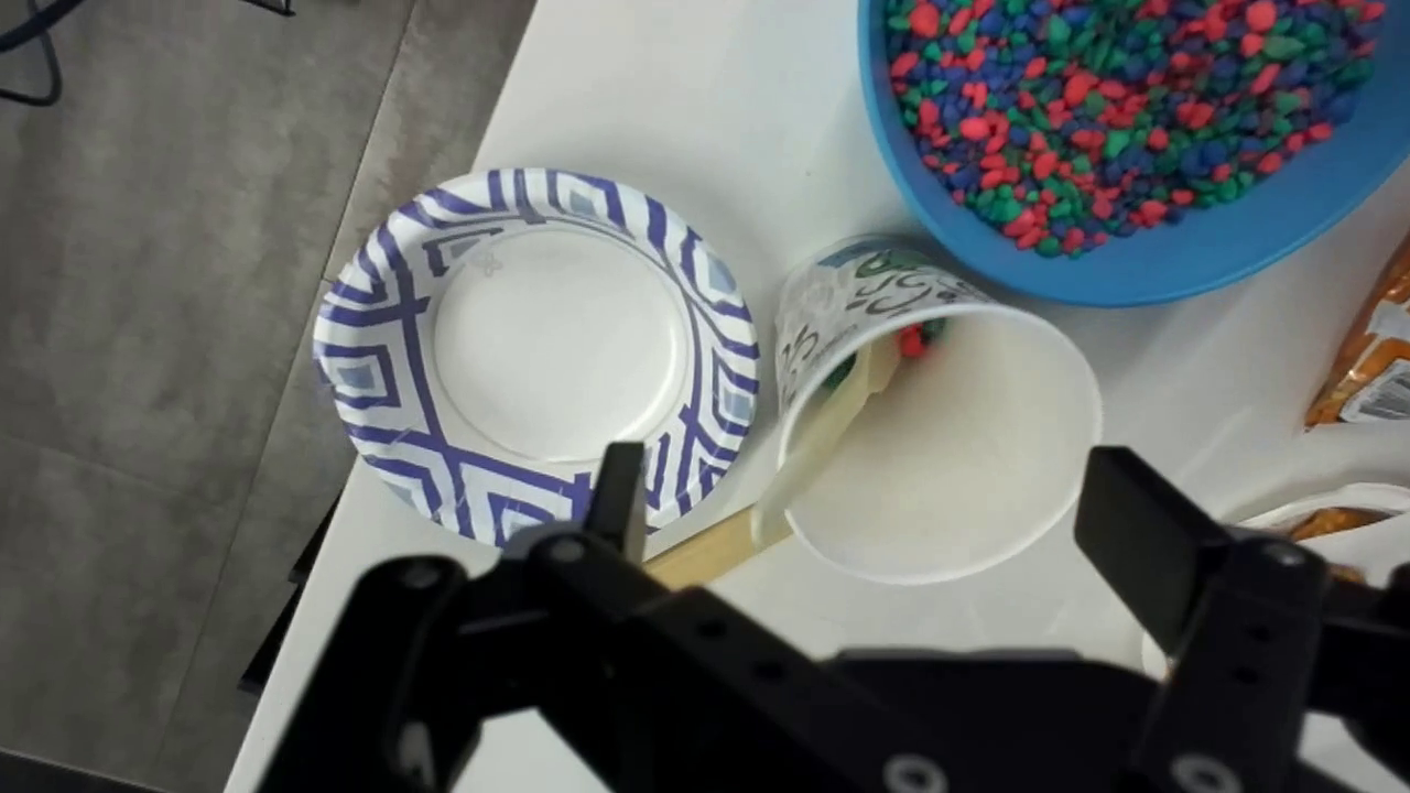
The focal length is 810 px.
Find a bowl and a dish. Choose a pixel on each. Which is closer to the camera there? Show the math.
Bowl: pixel (1114, 280), depth ≈ 25.9 cm
Dish: pixel (562, 341), depth ≈ 31.6 cm
Depths: 25.9 < 31.6
Closer to the camera: bowl
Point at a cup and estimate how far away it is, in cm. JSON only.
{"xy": [968, 464], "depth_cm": 26.9}
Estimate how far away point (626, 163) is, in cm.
29.5
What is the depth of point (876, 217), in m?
0.310
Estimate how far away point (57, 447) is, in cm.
131.1
